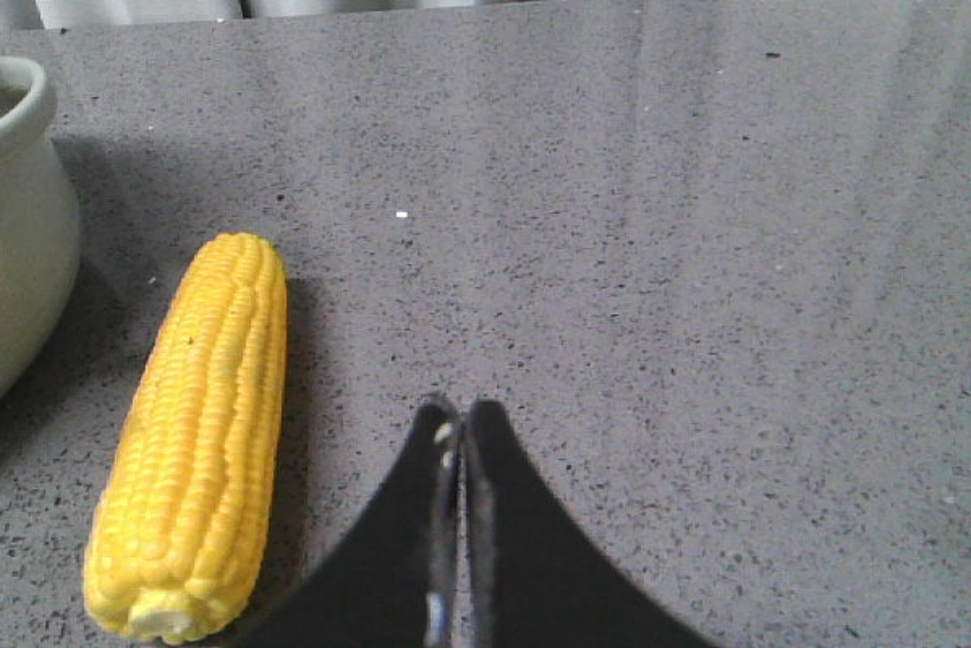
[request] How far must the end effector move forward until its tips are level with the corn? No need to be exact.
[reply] Something like 106 mm.
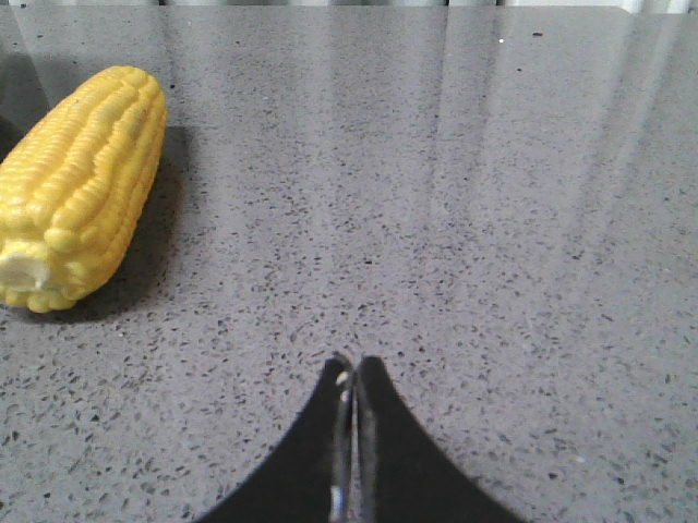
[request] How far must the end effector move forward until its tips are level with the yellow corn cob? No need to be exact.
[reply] Something like 75 mm.
